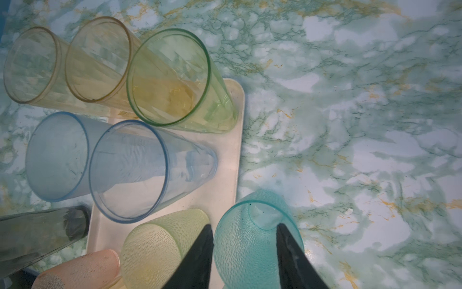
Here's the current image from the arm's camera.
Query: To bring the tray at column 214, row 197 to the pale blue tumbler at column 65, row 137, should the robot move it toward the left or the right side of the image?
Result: left
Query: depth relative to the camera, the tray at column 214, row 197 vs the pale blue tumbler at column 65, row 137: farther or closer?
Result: farther
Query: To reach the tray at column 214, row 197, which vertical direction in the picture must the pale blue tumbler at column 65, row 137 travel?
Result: down
